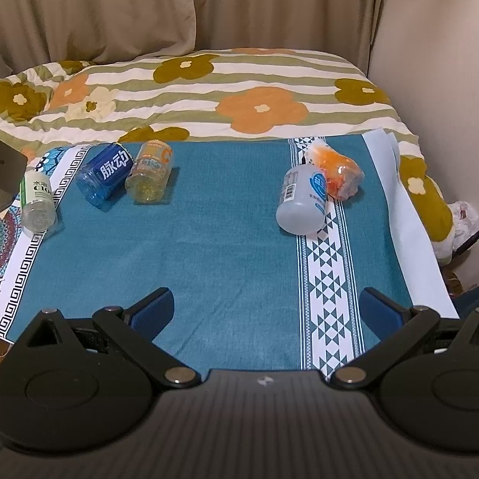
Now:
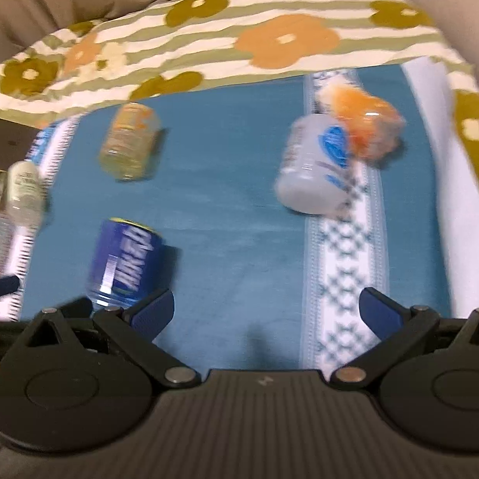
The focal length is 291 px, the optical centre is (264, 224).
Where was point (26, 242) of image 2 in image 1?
[31, 246]
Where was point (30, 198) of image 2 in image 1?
[46, 205]
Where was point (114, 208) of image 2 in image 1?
[130, 224]
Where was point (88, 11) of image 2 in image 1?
[80, 51]
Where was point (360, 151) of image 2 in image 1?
[333, 193]
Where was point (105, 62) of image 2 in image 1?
[94, 104]
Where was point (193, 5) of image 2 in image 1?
[180, 66]
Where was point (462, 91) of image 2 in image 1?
[407, 156]
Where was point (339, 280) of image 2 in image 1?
[321, 280]
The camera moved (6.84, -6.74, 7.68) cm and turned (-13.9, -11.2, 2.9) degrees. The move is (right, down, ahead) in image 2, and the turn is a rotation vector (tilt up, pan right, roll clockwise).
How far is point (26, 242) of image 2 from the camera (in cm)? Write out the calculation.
Same point in image 1: (31, 246)
Lens distortion: too large to triangulate
Estimated depth ≈ 33.2 cm
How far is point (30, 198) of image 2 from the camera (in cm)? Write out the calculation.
Same point in image 1: (46, 205)
Lens distortion: too large to triangulate
Estimated depth ≈ 30.8 cm
